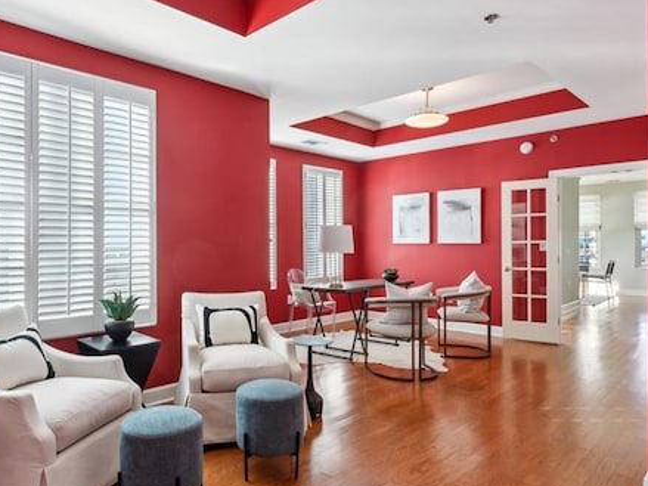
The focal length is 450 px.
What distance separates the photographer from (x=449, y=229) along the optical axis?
7.07m

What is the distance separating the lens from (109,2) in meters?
2.59

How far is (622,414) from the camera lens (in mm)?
3688

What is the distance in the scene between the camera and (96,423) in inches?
86.3

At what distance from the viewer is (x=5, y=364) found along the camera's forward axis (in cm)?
214

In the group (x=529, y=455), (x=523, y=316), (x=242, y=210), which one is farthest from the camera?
(x=523, y=316)

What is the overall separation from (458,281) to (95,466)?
5782 millimetres

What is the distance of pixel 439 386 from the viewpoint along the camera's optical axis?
4.22 m

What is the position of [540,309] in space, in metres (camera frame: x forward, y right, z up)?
(6.21, 2.71, -0.85)

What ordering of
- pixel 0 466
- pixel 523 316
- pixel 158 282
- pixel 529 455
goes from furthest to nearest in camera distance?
pixel 523 316 > pixel 158 282 > pixel 529 455 > pixel 0 466

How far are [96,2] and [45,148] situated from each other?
40.4 inches

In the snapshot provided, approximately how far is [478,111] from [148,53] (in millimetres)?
4236

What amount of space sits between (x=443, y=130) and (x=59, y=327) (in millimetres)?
5188

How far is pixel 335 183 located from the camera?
7684 millimetres

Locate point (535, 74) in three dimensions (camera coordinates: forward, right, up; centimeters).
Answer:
(503, 214, 174)

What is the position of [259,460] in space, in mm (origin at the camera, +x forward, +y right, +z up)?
(2723, -403, -1313)

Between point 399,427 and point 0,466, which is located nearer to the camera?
point 0,466

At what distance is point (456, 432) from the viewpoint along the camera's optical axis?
321 cm

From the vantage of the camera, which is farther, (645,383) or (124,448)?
(645,383)

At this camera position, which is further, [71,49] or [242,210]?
[242,210]

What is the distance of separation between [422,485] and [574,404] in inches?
79.1

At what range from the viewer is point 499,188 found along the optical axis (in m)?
6.67

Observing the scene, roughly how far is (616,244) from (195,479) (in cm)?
1242
